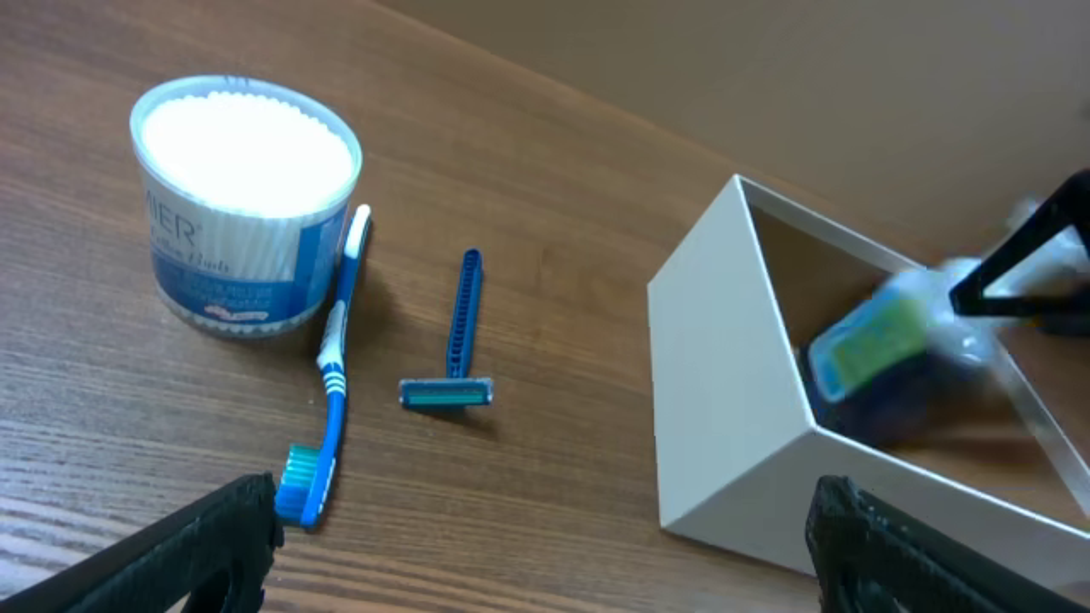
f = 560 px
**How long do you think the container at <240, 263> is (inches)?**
4.3 inches.

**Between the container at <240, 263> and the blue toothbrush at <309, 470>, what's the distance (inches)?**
3.4 inches.

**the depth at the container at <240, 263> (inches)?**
8.4 inches.

